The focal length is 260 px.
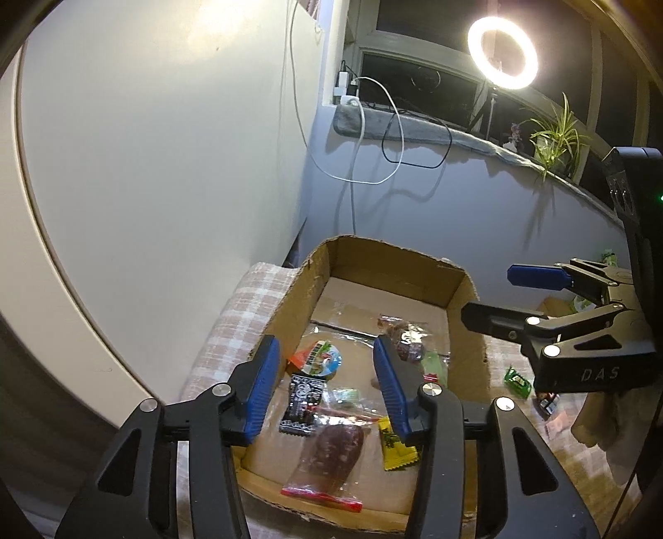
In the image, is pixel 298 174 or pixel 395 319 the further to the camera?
pixel 298 174

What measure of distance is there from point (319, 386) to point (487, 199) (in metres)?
0.68

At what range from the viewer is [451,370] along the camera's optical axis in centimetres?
22.0

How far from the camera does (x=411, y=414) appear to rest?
0.07 meters

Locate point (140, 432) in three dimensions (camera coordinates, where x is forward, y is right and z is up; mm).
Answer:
(50, -56, -47)

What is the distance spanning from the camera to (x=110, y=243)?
10.6 centimetres

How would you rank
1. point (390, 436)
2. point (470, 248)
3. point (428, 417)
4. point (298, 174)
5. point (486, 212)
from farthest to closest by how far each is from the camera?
point (470, 248) > point (486, 212) > point (298, 174) > point (390, 436) > point (428, 417)

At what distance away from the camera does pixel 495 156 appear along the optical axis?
51.7cm

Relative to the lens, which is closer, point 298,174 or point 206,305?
point 206,305

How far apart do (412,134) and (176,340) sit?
0.63 m

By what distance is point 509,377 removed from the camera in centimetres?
21.6

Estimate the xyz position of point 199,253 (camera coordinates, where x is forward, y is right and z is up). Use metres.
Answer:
(0.215, -0.117, 0.020)

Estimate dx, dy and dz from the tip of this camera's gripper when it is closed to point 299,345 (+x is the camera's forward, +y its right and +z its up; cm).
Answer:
(10.8, -2.6, -3.3)

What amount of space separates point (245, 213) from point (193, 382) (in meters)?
0.21

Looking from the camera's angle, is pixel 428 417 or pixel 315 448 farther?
pixel 315 448

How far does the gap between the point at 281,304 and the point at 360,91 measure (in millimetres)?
778

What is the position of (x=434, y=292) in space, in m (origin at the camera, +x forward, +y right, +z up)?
(0.289, 0.129, -0.020)

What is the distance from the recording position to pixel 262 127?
0.28 metres

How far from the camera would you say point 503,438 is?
0.155 ft

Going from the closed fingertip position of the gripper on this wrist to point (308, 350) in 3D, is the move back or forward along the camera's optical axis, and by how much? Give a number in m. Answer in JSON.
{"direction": "forward", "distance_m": 0.087}

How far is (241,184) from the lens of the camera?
26.9cm

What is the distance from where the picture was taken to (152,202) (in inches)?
5.34

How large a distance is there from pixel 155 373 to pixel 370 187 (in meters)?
0.64

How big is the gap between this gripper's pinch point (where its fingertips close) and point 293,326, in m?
0.10

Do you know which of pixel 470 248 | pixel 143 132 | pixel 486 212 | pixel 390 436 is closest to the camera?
pixel 143 132

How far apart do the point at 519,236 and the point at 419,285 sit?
0.62 meters

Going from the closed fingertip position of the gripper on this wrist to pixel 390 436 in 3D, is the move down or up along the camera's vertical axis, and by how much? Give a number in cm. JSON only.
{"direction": "down", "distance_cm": 8.9}
